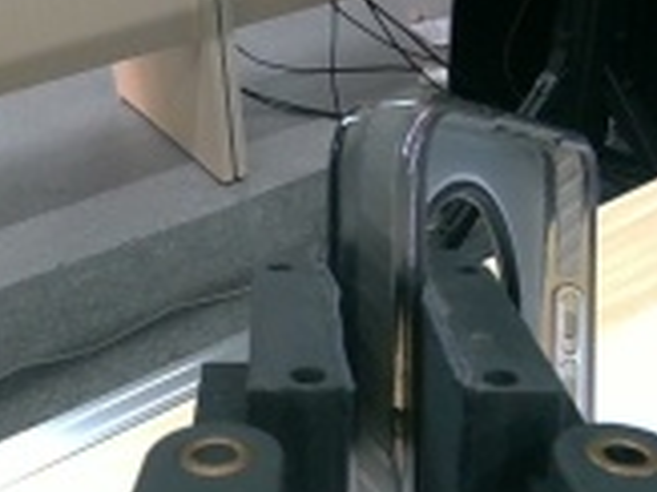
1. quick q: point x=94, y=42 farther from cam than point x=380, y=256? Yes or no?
yes
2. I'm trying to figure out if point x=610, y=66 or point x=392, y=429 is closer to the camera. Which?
point x=392, y=429
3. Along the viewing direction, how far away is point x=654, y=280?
0.49 m
